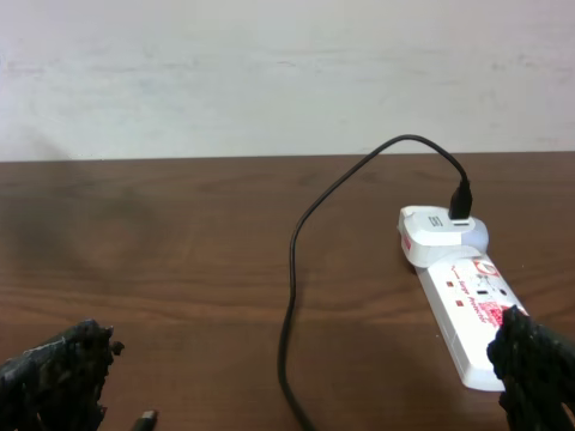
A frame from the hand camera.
Operator: How far does the camera sit from pixel x=563, y=146? In cm, please.
Robot: 59 centimetres.
Operator: Camera-wise, pixel x=40, y=362 or the narrow white power strip @ x=466, y=304, which is closer?
Robot: Pixel x=40, y=362.
Operator: Depth to pixel x=500, y=314, please. In cm, please.
Robot: 28 centimetres.
